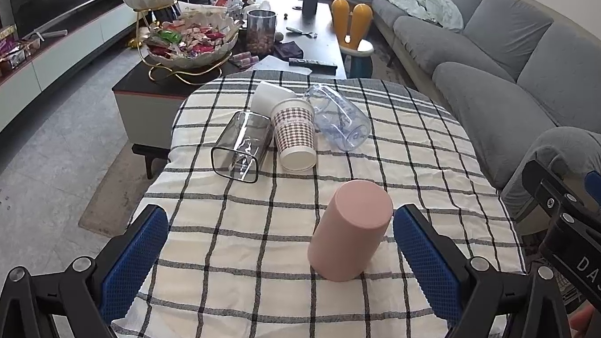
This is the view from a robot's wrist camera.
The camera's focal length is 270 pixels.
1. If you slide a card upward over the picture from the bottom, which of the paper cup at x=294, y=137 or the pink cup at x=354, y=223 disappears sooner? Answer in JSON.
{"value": "the pink cup"}
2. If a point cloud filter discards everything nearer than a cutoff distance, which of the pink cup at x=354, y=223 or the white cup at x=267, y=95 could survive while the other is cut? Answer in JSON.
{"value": "the white cup"}
